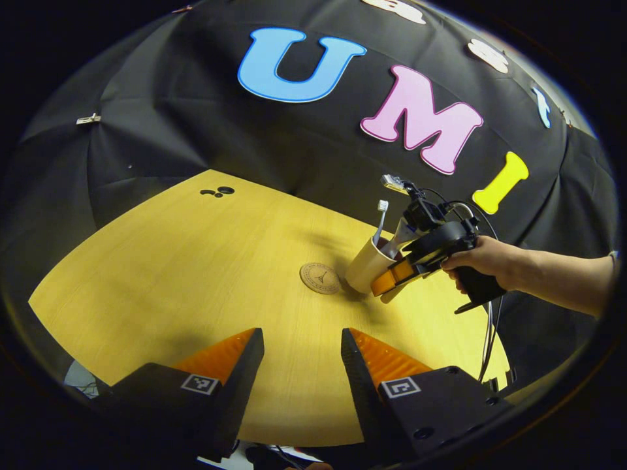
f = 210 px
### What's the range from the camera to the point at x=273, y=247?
44.4 cm

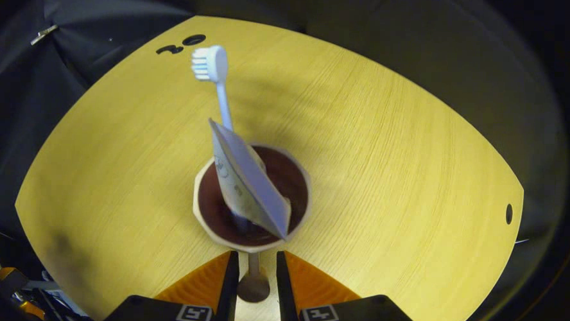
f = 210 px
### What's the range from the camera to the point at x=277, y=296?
17.6 cm

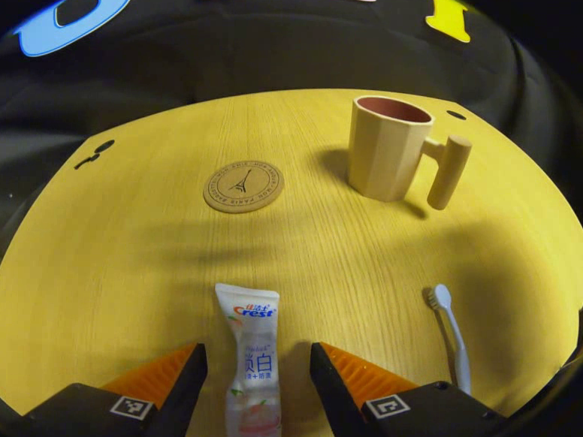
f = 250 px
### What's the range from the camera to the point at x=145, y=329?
14.5 cm

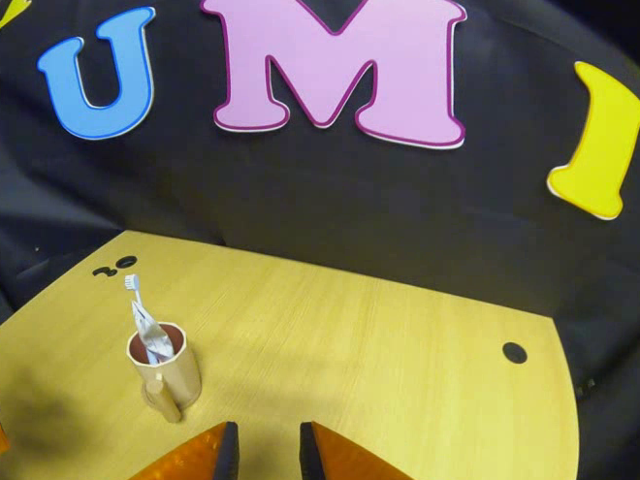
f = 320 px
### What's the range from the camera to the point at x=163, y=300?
51.4 cm

